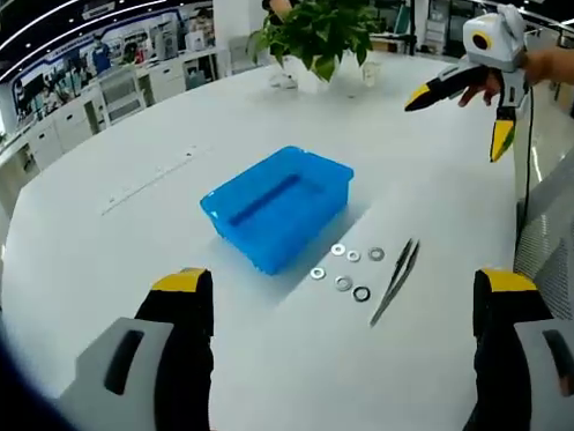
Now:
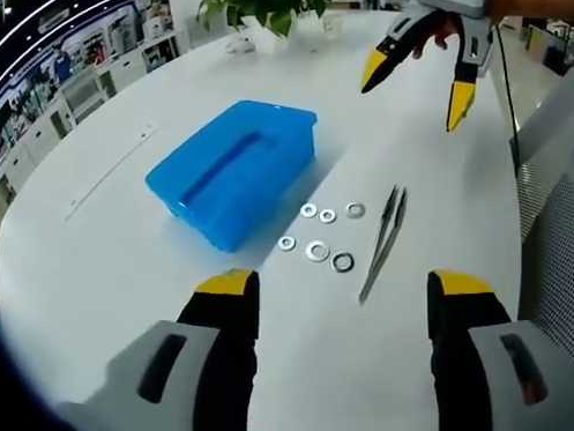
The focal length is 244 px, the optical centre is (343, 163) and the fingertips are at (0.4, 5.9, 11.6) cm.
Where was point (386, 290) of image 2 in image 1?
[394, 319]
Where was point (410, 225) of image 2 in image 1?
[419, 271]
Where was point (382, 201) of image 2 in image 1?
[399, 250]
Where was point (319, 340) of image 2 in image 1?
[335, 352]
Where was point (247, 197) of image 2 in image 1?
[293, 234]
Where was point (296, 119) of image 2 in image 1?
[336, 173]
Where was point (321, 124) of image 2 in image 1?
[356, 179]
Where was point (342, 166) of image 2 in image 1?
[369, 216]
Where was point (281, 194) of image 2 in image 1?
[317, 234]
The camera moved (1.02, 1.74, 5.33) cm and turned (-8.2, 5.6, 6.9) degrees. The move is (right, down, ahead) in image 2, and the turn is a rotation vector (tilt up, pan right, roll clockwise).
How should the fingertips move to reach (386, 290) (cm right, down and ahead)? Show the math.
Match in image 1: (394, 319)
Lens distortion: too large to triangulate
Depth: about 16.7 cm
Right of the camera: about 3.3 cm
Down from the camera: about 9.7 cm
Offset = (right, down, depth) - fingertips = (3.3, 9.7, 16.7) - (0.4, 5.9, 11.6) = (2.9, 3.8, 5.1) cm
Between the fingers? no
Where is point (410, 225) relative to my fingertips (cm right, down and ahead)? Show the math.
Match in image 1: (419, 271)
Lens distortion: too large to triangulate
Depth: about 21.1 cm
Right of the camera: about 6.1 cm
Down from the camera: about 5.7 cm
Offset = (right, down, depth) - fingertips = (6.1, 5.7, 21.1) - (0.4, 5.9, 11.6) = (5.7, -0.2, 9.5) cm
Between the fingers? no
